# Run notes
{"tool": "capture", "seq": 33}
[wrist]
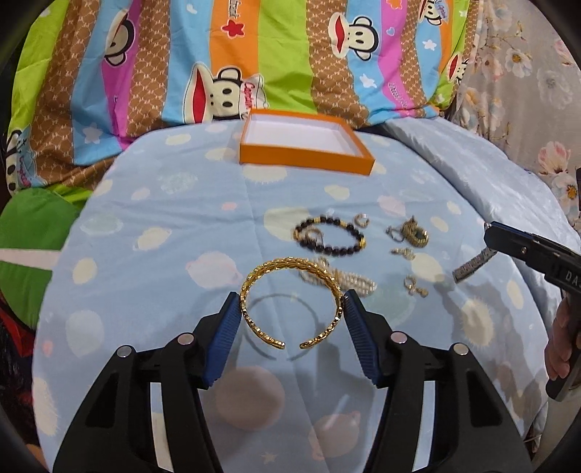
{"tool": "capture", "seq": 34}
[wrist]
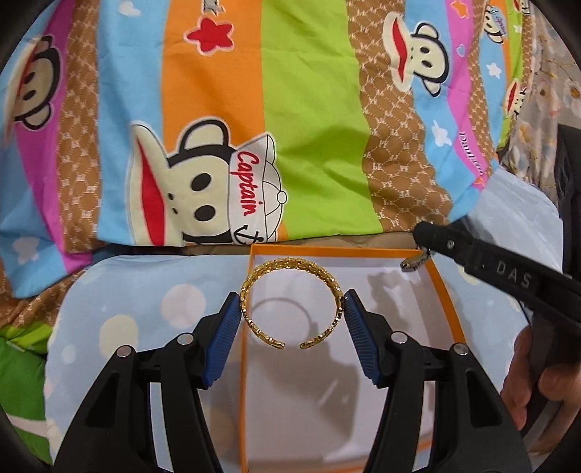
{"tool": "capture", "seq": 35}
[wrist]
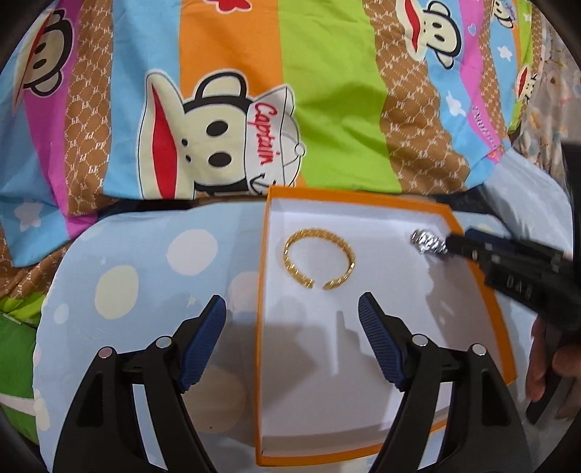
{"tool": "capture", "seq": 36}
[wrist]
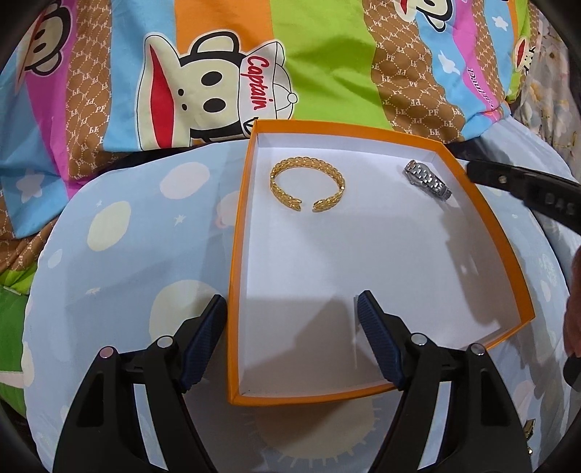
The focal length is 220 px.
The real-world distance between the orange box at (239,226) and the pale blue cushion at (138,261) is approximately 8.3 centimeters.
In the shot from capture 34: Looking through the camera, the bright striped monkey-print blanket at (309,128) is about 26.6 centimeters away.
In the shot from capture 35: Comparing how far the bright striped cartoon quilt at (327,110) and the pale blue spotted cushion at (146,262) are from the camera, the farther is the bright striped cartoon quilt.
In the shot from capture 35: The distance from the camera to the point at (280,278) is 16.8 centimeters.
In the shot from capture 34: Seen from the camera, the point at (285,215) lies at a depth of 29.5 centimeters.
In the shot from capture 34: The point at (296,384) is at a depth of 15.0 centimeters.
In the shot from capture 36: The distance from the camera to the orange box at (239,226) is 11.6 centimeters.
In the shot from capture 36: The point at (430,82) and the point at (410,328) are 39.4 centimeters apart.
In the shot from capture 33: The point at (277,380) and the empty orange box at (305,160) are 27.1 centimeters apart.
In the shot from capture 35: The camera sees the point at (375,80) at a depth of 24.4 centimeters.
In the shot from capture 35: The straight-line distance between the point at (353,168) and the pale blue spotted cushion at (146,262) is 27.4 centimeters.
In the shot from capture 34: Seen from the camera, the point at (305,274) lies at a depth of 22.9 centimeters.
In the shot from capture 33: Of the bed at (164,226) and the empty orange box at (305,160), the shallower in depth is the bed.
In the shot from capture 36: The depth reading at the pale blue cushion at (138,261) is 12.8 centimeters.
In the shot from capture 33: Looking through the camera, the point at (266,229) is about 22.7 centimeters away.
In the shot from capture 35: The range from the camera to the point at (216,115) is 21.6 centimeters.
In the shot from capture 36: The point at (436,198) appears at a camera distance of 17.9 centimeters.
